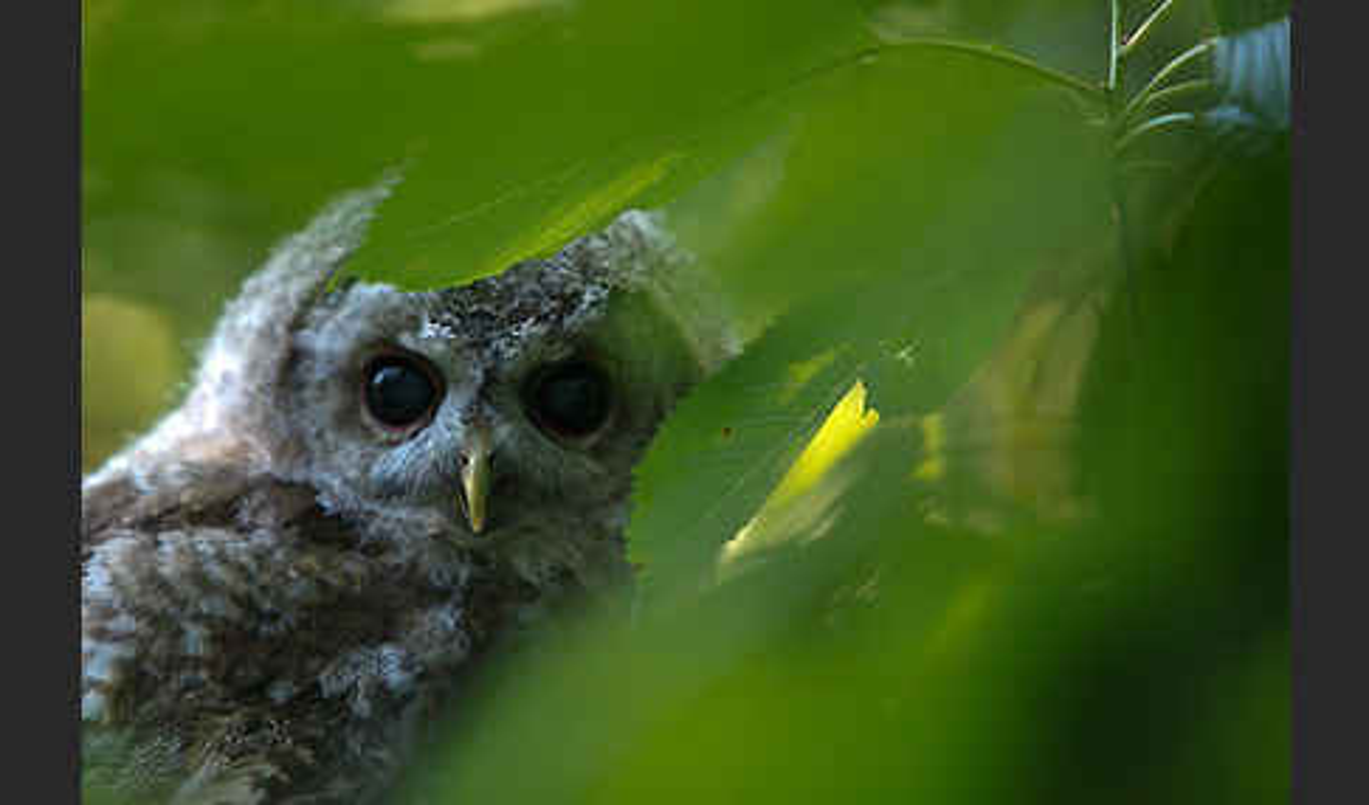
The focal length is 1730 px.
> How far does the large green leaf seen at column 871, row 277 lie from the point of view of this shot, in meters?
approx. 0.245 meters
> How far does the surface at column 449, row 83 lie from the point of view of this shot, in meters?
approx. 0.242 meters
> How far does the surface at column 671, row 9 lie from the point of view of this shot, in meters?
approx. 0.238 meters
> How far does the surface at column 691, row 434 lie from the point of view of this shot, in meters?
approx. 0.261 meters
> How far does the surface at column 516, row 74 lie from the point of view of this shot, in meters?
approx. 0.239 meters
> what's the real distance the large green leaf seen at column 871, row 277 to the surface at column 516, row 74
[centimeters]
approx. 5.7 centimeters
